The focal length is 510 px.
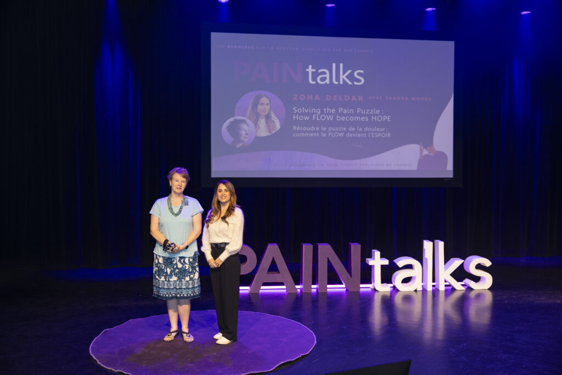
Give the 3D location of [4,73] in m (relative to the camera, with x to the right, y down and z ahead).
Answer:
(-3.45, -1.42, 6.36)

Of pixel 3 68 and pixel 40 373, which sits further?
pixel 3 68

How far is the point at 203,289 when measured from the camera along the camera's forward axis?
5.50m

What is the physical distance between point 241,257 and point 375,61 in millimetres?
3205

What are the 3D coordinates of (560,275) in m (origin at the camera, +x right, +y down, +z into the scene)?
(3.42, 1.07, 6.24)

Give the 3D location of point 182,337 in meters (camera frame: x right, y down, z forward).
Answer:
(-0.73, 1.11, 3.77)

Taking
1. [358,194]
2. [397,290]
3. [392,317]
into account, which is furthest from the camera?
[358,194]

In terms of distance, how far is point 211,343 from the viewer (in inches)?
145

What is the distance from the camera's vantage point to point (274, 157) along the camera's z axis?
622 cm

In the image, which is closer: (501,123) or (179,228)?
(179,228)

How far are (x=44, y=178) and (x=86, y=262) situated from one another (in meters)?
1.17

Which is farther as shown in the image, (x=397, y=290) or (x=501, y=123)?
(x=501, y=123)

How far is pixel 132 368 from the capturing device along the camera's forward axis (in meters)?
3.22

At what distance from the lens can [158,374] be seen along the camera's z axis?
313 cm

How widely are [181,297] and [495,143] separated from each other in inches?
215

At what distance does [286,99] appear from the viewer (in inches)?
247

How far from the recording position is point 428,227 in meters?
7.32

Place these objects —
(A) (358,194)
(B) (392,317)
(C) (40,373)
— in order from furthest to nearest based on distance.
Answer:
(A) (358,194) → (B) (392,317) → (C) (40,373)

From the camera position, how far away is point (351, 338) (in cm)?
388

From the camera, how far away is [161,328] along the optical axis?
405 cm

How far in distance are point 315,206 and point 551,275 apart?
3035mm

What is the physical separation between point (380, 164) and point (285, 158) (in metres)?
1.20

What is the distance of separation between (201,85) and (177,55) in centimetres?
73
